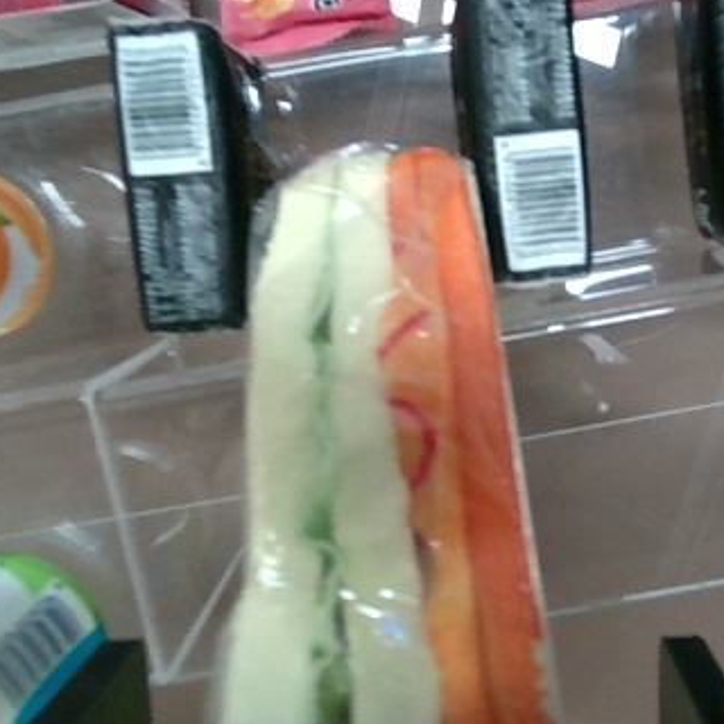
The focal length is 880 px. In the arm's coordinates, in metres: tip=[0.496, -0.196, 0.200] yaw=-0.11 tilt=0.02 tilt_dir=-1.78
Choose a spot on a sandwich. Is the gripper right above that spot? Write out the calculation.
Sandwich: pixel (390, 550)
Spot straight below the gripper: (412, 646)
Offset right in the picture: about -0.002 m
Offset up in the picture: about 0.021 m
Picture right, in the arm's axes = (cos(yaw), sin(yaw)) = (cos(-0.11), sin(-0.11)) = (0.994, -0.110)
Picture up, in the arm's axes = (-sin(yaw), cos(yaw)) = (0.110, 0.994)
Move = offset right * picture right + offset up * picture up = -0.002 * (0.994, -0.110) + 0.021 * (0.110, 0.994) = (0.000, 0.021) m
New position = tip + move = (0.496, -0.196) + (0.000, 0.021) = (0.496, -0.175) m
Distance to move = sqrt(0.000^2 + 0.021^2) = 0.021 m
Lined up (within 0.02 m)? 0.021 >= 0.02, so no
